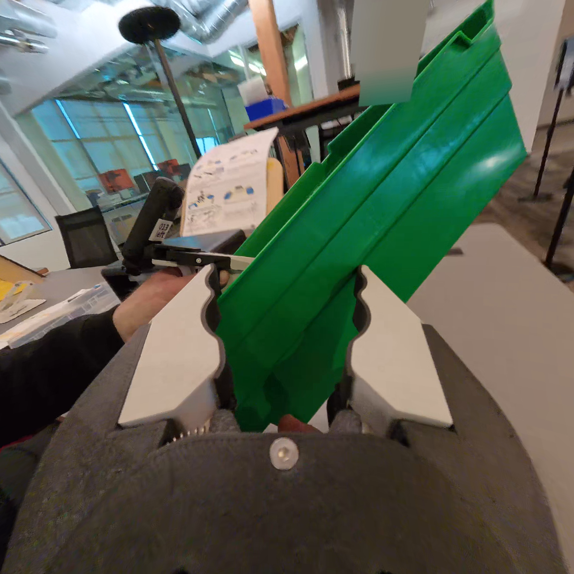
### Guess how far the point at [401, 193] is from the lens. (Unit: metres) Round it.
0.14 m.

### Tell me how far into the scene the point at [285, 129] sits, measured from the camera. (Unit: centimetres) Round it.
172 cm.

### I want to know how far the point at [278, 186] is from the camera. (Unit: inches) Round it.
27 in.

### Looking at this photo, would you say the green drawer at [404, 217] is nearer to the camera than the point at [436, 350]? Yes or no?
No.

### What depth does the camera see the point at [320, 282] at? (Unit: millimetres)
137 mm.

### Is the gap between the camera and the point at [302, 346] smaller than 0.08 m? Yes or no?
No.

